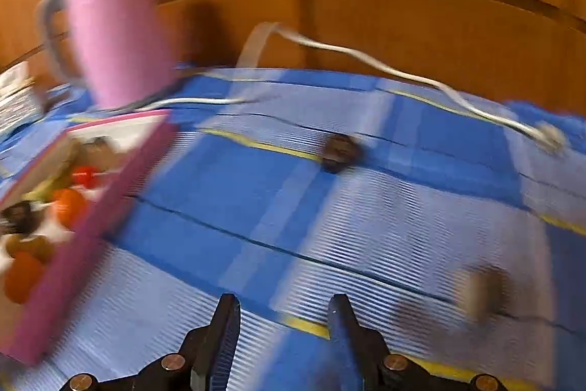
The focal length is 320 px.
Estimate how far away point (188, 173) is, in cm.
28.5
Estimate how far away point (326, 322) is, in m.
0.175
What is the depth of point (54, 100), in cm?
63.1
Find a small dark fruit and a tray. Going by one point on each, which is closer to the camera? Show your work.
Small dark fruit: pixel (341, 152), depth ≈ 25.8 cm
Tray: pixel (86, 230), depth ≈ 21.8 cm
Compare the depths: 21.8 < 25.8
Closer to the camera: tray
